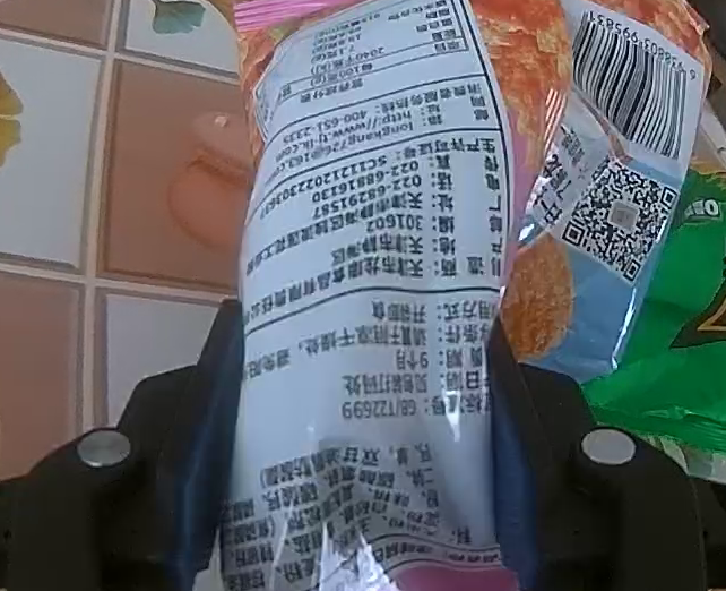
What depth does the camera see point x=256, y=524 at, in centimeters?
8.8 cm

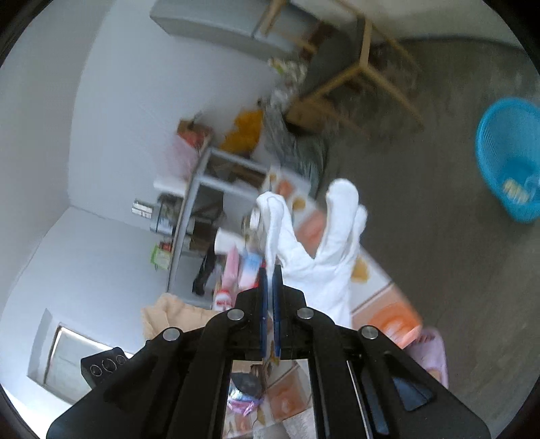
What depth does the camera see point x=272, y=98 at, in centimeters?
131.1 cm

